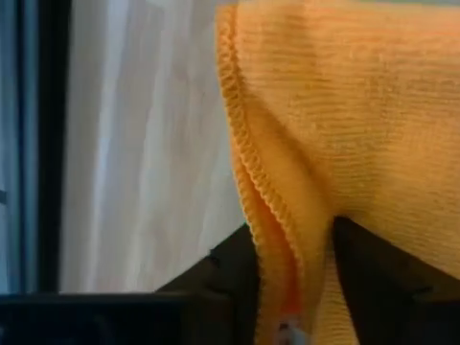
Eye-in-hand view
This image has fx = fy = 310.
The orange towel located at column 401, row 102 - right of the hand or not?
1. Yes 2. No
1. Yes
